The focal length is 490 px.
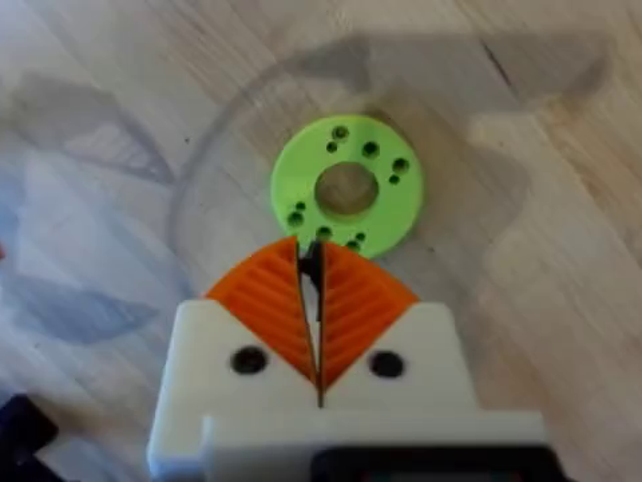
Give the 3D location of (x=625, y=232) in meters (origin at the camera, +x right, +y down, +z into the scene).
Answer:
(0.185, -0.005, 0.301)

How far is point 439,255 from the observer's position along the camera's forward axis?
1.030 feet

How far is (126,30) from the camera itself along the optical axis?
273mm

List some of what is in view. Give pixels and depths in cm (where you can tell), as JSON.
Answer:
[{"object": "lime-green disc", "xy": [345, 185], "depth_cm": 29.6}, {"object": "thin dark screw", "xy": [312, 272]}]

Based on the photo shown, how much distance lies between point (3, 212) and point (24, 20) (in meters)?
0.12

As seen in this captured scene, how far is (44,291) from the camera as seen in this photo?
0.34 meters

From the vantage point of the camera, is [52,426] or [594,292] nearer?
[594,292]

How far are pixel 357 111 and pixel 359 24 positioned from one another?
47 mm

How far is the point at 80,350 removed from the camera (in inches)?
14.05

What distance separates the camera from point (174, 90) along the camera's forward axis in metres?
0.28

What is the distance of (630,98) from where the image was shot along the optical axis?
0.894 feet

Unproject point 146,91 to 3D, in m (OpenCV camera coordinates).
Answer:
(-0.103, -0.088, 0.286)

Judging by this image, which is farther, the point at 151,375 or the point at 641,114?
the point at 151,375

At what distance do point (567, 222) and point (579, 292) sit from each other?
0.163ft

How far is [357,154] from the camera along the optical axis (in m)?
0.27

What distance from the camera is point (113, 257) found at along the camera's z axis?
1.076ft

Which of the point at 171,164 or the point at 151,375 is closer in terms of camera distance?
the point at 171,164

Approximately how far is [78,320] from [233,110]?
7.54 inches
